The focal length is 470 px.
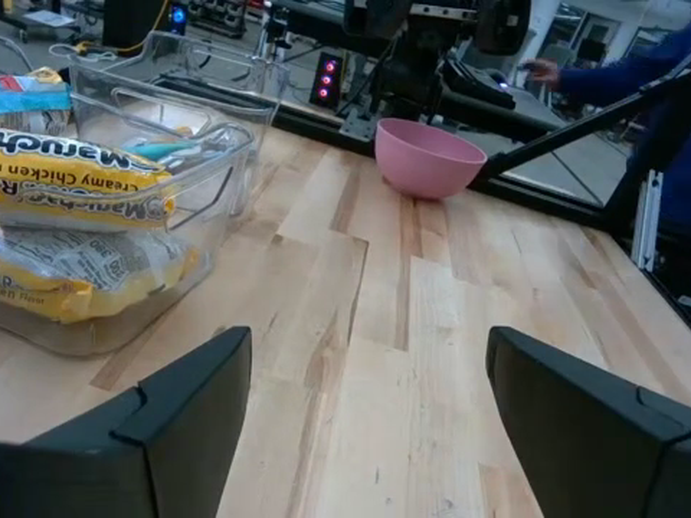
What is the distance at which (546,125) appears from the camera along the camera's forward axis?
111.1 cm

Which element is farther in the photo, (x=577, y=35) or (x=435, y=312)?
(x=577, y=35)

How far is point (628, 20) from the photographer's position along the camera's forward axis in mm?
4158

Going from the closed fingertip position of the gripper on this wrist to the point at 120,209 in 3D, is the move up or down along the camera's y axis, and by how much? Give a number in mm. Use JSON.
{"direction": "up", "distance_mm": 46}

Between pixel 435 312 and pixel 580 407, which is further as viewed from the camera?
pixel 435 312

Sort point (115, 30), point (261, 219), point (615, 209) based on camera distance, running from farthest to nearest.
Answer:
point (115, 30), point (615, 209), point (261, 219)

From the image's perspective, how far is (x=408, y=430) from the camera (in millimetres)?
274

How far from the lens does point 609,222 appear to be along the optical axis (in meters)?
0.727

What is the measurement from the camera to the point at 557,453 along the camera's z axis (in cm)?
8.1

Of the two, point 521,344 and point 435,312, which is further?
point 435,312

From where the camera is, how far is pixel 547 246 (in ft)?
1.972

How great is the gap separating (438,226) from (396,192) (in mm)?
90

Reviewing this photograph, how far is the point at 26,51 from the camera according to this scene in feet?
11.332

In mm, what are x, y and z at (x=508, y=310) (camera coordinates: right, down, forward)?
(150, 47, 433)

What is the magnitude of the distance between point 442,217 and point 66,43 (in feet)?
14.792

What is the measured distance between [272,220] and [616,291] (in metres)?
0.402

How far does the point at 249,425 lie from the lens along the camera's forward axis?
24.6 centimetres

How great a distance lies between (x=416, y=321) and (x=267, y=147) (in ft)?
1.184

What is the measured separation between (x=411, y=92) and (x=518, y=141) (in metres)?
0.593

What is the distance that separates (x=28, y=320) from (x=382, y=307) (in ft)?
0.789

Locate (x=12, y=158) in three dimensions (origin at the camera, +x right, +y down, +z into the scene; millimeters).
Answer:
(-156, -47, 212)

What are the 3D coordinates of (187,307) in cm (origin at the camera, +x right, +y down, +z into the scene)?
(-10.7, 3.3, 31.1)

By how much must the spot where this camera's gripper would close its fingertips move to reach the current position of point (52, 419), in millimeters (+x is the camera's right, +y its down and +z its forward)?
(-147, 57, 106)

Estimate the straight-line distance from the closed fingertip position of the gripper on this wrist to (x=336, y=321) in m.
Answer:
0.237

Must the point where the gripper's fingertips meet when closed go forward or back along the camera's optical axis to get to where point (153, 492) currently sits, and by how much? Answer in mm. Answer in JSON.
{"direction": "back", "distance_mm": 50}

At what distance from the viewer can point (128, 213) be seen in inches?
9.51

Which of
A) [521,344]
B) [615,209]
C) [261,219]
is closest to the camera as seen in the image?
[521,344]
